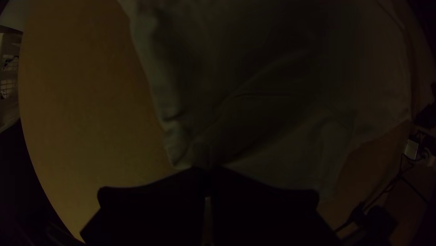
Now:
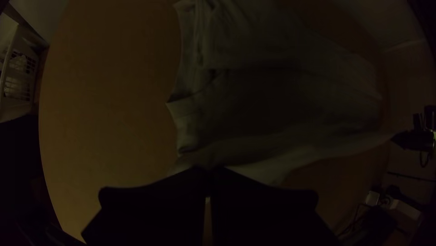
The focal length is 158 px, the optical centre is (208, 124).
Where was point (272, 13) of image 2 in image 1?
out of view
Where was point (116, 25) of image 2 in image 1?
out of view
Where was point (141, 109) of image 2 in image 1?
[93, 24]
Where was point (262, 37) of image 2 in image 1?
out of view
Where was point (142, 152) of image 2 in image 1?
[93, 73]
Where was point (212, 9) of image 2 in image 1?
out of view
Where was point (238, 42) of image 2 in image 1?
out of view
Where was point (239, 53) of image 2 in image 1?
out of view
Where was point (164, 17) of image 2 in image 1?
out of view
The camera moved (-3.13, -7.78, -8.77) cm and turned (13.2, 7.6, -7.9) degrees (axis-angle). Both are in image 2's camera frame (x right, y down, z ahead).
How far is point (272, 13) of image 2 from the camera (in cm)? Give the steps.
Match in image 1: out of view, so can't triangulate
Depth by eye ~ 18.2 cm
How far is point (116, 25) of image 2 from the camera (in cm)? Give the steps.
Match in image 1: out of view, so can't triangulate
Depth by eye ~ 19.7 cm
